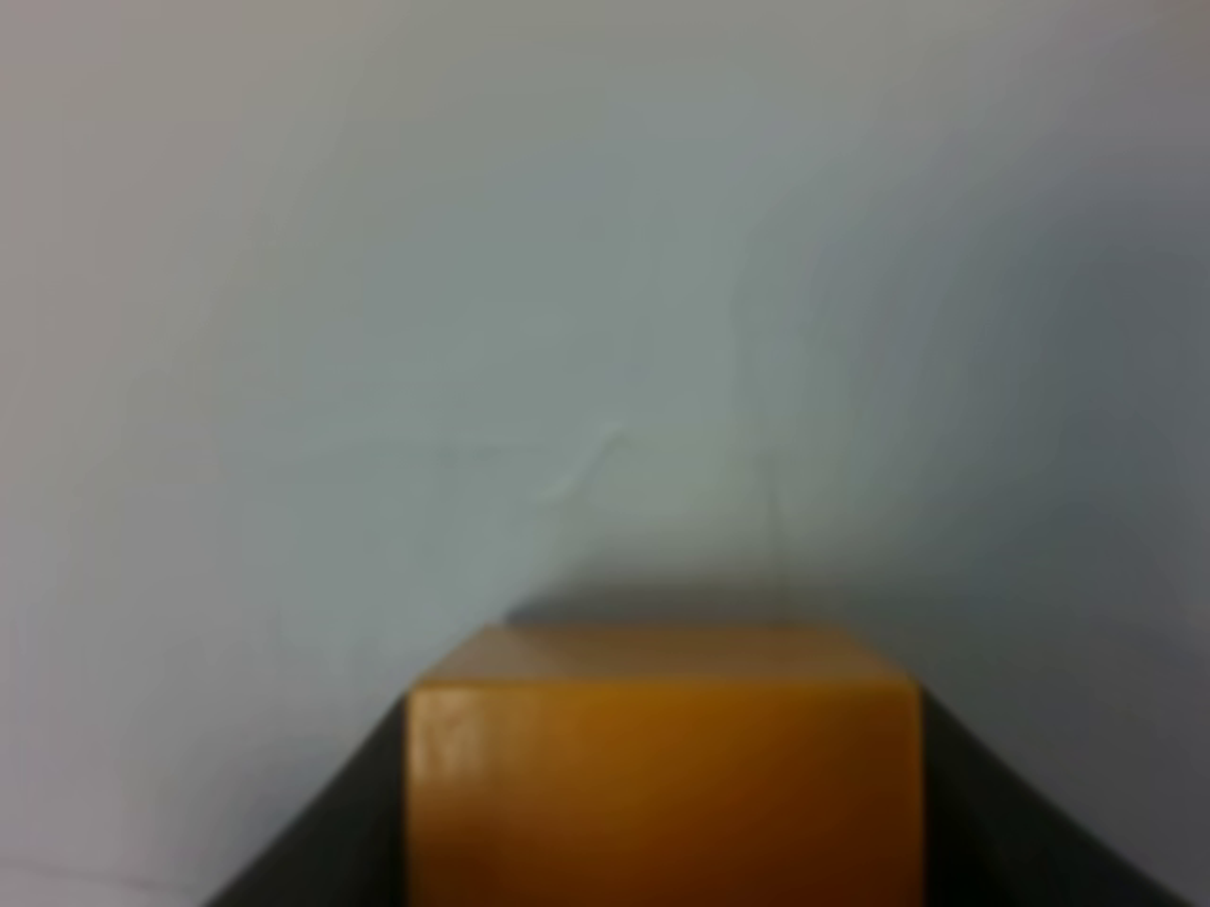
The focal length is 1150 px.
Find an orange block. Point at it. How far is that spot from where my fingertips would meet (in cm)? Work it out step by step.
Where the fingertips would meet: at (632, 742), depth ≈ 12.0 cm
Orange block: at (725, 766), depth ≈ 9.5 cm
Forward = object depth − fingertip depth = 9.5 − 12.0 = -2.5 cm
Right of the fingertips ≈ 0.7 cm
Down from the fingertips ≈ -0.4 cm
Total distance = √(forward² + right² + down²) = √((-2.5)² + 0.7² + (-0.4)²) = 2.6 cm
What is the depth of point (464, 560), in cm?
14.2
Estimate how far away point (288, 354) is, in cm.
14.4
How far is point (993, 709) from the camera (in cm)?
13.1
